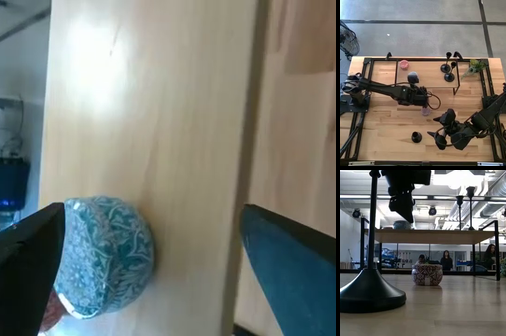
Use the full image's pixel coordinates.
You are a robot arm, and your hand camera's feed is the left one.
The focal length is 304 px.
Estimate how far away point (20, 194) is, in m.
2.74
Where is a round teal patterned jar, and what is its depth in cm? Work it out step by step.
Pixel: (104, 254)
Endpoints: (99, 315), (114, 198)
Span in the image = √((114 − 99)² + (315 − 198)²) = 118 px
True span ≈ 5.5 cm
Distance from the camera = focal length × true span / span in the image = 304 × 5.5 / 118 = 14.2 cm
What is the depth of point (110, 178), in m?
0.19
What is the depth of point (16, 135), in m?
2.97
